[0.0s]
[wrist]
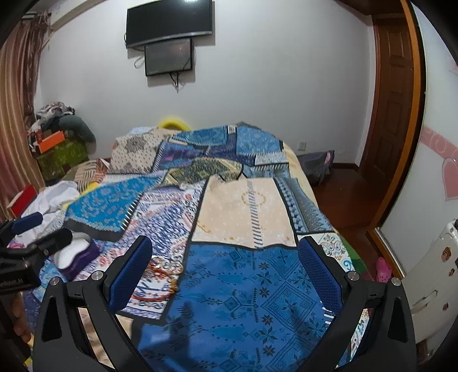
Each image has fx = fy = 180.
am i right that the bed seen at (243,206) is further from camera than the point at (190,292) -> yes
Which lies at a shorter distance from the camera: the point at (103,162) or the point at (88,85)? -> point at (103,162)
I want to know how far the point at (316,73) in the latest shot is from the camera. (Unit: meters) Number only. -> 1.209
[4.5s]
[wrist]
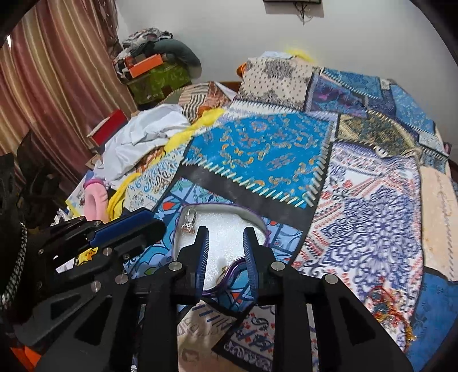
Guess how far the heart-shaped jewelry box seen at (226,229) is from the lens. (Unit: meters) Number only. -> 0.185
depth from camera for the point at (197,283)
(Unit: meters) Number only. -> 0.073
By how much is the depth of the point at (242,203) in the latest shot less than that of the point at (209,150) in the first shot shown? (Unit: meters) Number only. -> 0.524
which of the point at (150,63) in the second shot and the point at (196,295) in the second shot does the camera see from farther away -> point at (150,63) in the second shot
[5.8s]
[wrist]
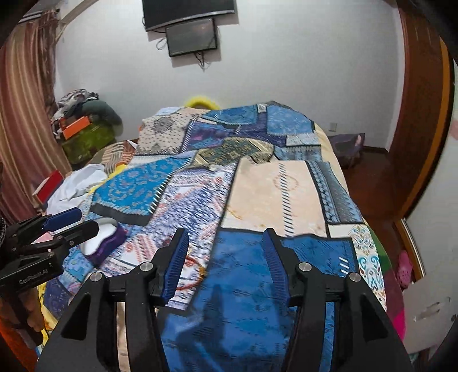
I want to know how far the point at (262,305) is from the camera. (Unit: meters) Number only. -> 0.150
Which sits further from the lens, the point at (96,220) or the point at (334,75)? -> point at (334,75)
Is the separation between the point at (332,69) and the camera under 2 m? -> yes
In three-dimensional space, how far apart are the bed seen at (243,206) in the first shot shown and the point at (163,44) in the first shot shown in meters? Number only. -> 1.431
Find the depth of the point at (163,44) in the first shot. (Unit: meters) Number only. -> 0.985
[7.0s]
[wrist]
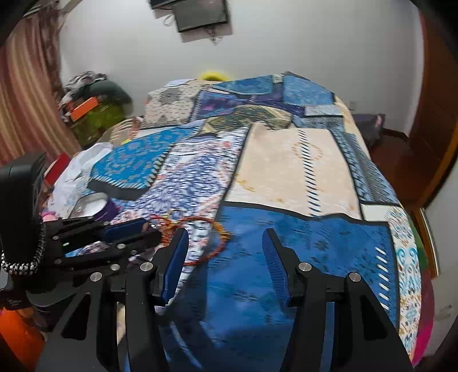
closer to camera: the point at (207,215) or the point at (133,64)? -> point at (207,215)
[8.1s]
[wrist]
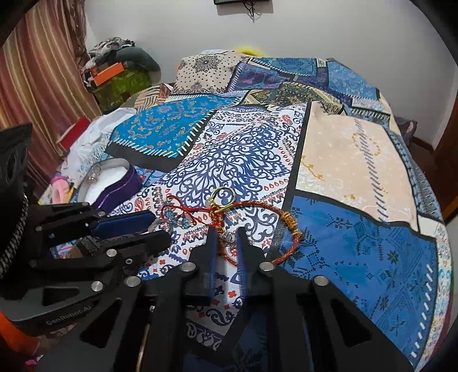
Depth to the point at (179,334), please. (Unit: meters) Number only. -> 0.042
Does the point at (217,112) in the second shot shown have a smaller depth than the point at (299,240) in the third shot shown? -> no
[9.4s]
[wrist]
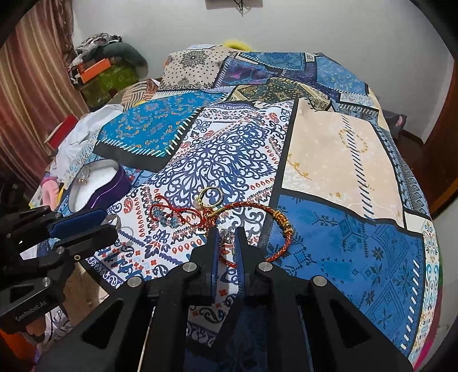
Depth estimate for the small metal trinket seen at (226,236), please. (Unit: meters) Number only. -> 0.128
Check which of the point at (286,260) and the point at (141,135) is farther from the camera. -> point at (141,135)
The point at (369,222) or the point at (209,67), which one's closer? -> point at (369,222)
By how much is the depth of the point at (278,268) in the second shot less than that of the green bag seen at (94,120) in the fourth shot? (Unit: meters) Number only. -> 1.118
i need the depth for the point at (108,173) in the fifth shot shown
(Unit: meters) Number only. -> 0.229
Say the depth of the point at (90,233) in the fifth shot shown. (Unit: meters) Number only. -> 0.115
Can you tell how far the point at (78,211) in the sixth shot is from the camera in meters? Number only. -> 0.114
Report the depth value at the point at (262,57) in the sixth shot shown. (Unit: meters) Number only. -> 0.542
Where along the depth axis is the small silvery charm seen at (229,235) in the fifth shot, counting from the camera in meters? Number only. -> 0.125
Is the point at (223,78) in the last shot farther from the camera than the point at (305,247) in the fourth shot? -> yes
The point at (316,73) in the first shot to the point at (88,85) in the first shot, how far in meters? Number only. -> 2.172
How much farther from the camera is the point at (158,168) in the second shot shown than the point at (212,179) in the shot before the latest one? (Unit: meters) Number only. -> 0.148
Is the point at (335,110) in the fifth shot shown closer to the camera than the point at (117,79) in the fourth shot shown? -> yes
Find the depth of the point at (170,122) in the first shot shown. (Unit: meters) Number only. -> 1.426
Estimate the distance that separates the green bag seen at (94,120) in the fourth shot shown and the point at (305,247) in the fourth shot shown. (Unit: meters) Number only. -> 1.750
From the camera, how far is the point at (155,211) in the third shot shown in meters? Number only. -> 0.352
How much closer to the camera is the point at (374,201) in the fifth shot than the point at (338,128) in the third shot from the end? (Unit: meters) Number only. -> 0.279
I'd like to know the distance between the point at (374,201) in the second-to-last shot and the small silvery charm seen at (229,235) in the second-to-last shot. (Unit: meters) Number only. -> 0.152
